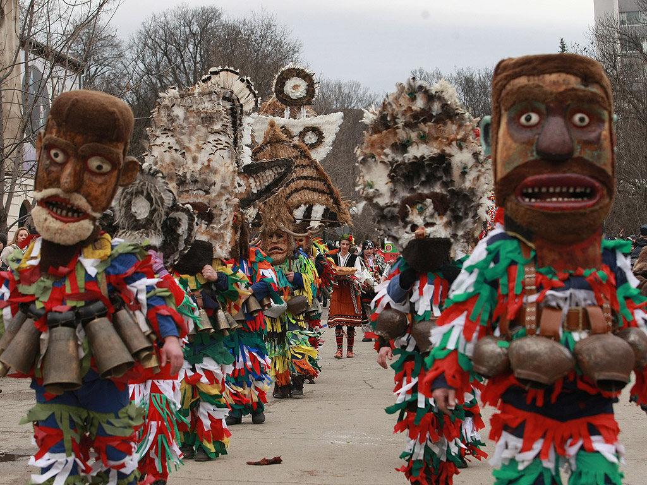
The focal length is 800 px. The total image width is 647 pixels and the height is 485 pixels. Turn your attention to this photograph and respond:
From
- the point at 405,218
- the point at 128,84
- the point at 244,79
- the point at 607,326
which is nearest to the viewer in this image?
the point at 607,326

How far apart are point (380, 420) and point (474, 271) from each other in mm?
4584

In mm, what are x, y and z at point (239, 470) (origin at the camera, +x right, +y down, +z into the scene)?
(-647, 1751, 6098)

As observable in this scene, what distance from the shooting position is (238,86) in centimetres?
813

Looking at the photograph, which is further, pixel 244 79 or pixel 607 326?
pixel 244 79

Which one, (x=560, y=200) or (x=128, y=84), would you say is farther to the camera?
(x=128, y=84)

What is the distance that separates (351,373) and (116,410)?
8128 millimetres

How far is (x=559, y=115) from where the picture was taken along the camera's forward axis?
3746mm

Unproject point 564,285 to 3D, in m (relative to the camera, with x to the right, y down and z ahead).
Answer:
(1.11, 0.20, 3.66)

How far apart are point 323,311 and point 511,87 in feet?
71.1

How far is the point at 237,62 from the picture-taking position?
93.5 feet

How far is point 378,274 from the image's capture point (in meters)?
17.2

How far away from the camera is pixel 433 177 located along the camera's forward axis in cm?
542

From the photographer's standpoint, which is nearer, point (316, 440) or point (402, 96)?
point (402, 96)

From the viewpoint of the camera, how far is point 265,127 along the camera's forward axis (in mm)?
9773

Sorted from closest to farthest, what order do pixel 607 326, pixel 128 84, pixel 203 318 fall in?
pixel 607 326 < pixel 203 318 < pixel 128 84

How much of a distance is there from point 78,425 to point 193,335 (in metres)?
2.29

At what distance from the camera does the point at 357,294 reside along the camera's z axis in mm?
13805

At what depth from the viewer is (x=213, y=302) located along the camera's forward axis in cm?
650

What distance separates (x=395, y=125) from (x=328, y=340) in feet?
43.2

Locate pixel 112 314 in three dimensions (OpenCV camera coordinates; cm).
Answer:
(-111, 38, 417)

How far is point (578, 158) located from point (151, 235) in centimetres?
299

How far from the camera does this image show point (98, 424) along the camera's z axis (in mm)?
4184
